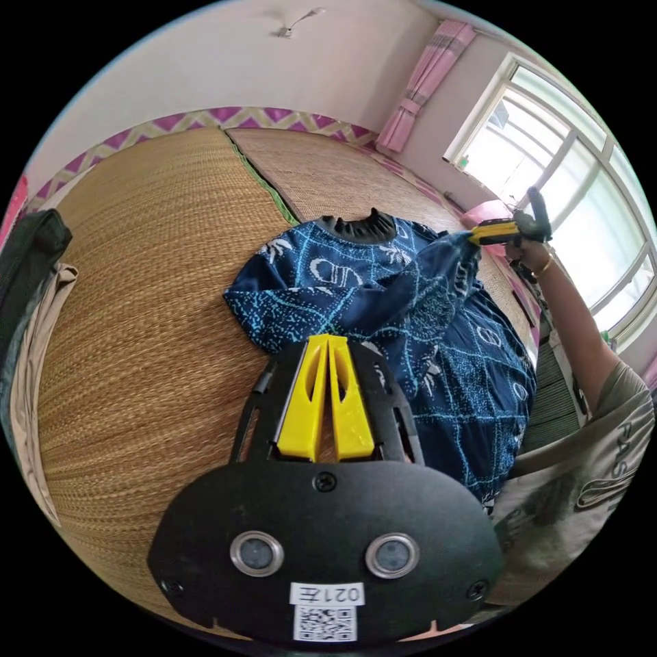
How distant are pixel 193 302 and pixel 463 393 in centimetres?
42.3

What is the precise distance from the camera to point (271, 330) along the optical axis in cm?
20.4

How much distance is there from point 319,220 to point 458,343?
1.223 ft

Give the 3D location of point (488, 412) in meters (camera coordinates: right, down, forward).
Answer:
(0.291, 0.143, 0.266)

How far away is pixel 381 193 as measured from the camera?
2.137ft

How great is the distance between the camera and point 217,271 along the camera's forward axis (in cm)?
23.1

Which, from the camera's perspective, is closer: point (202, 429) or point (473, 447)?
point (202, 429)

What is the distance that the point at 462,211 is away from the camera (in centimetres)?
122.9

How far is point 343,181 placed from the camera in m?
0.599

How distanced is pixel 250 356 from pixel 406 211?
76.0 cm

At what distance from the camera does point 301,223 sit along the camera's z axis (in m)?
0.350

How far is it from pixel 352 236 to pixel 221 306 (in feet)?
0.964

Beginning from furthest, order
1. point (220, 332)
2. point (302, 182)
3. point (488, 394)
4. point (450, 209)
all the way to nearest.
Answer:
point (450, 209)
point (302, 182)
point (488, 394)
point (220, 332)

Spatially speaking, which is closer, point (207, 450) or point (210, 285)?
point (207, 450)

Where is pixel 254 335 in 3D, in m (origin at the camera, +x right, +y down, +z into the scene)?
(-0.084, 0.000, 0.203)

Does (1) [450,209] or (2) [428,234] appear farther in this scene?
(1) [450,209]

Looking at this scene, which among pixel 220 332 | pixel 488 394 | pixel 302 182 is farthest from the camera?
pixel 302 182

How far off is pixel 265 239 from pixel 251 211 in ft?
0.329

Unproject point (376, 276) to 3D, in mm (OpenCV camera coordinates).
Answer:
(84, -107, 340)

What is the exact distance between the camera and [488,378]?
31.1 cm

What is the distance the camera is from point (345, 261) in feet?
1.080

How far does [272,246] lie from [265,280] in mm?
65

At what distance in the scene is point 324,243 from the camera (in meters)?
0.331
